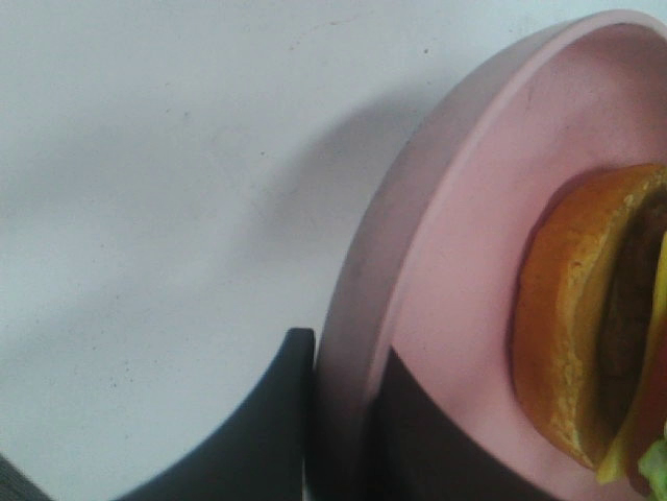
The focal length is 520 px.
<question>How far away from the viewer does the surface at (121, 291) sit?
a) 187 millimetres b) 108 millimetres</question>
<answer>a</answer>
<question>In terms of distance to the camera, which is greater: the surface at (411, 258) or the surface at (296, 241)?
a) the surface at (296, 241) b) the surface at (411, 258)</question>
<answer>a</answer>
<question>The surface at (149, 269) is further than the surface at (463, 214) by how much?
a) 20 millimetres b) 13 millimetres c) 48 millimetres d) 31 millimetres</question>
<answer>c</answer>
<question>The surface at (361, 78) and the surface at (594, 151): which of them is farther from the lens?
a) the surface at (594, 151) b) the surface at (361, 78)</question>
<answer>b</answer>
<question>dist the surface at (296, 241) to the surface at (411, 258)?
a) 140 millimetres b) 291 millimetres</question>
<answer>a</answer>
